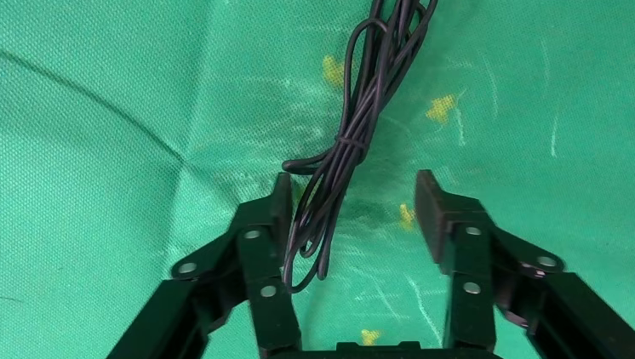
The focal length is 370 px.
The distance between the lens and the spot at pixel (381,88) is 161 millimeters.
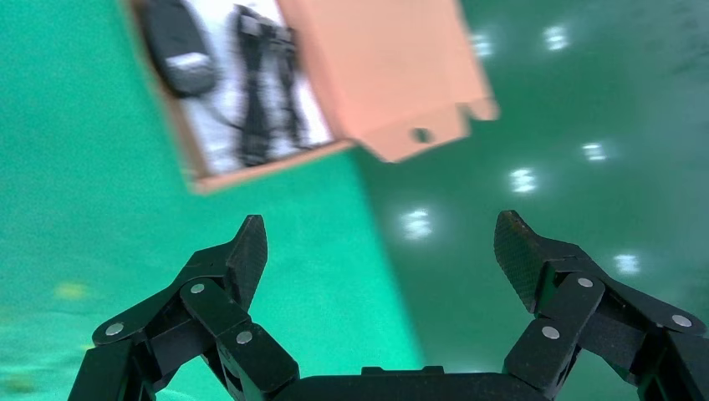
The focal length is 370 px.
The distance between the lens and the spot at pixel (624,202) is 689 millimeters.
